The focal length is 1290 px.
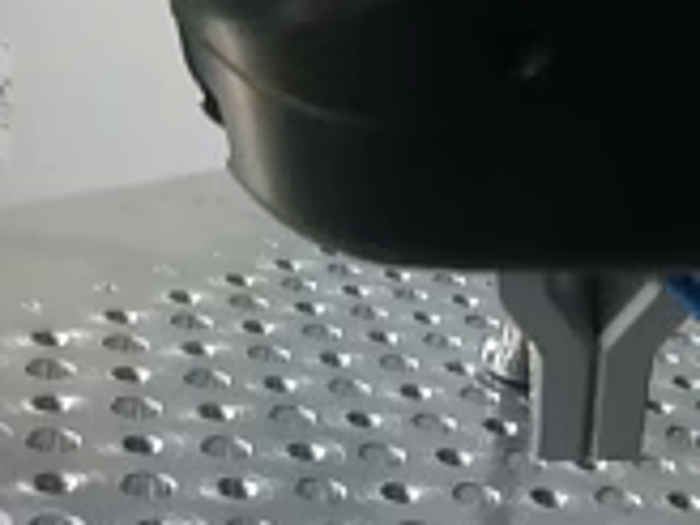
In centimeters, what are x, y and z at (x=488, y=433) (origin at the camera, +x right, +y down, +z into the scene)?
(2.7, 3.4, 25.2)

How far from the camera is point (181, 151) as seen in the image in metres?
1.535

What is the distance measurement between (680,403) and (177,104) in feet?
4.218

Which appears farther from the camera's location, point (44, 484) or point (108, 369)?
point (108, 369)

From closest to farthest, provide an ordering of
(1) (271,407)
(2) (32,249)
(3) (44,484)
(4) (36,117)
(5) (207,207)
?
(3) (44,484) → (1) (271,407) → (2) (32,249) → (5) (207,207) → (4) (36,117)

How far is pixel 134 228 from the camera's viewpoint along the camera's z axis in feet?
1.091

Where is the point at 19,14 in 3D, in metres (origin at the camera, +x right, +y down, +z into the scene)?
(-0.390, -0.292, 1.636)

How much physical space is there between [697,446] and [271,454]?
93 millimetres

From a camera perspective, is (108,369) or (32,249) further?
(32,249)

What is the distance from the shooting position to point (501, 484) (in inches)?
9.13

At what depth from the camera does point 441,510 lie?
0.219 meters

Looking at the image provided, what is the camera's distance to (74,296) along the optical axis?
0.929 feet

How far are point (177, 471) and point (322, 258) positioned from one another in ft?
0.411

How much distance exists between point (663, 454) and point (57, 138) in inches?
57.34

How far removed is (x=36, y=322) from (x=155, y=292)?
0.033 meters

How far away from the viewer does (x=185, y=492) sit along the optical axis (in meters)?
0.212

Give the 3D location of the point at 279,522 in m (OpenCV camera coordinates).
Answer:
(-0.011, 0.042, 0.208)

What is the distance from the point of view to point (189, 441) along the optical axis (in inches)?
8.99

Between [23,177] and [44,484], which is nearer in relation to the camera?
[44,484]

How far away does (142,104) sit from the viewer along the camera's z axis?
5.092 ft

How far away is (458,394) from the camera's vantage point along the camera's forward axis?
268 millimetres

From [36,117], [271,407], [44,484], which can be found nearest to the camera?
[44,484]

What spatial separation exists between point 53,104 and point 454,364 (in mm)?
1415
